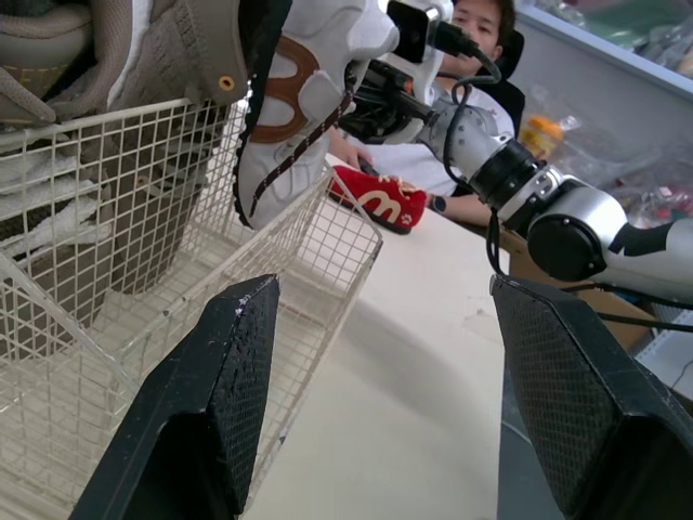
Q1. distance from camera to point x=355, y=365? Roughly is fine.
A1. ~0.40 m

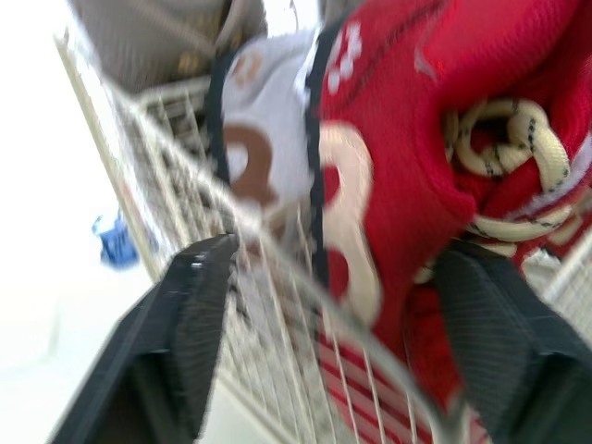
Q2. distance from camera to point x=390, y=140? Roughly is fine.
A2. ~0.08 m

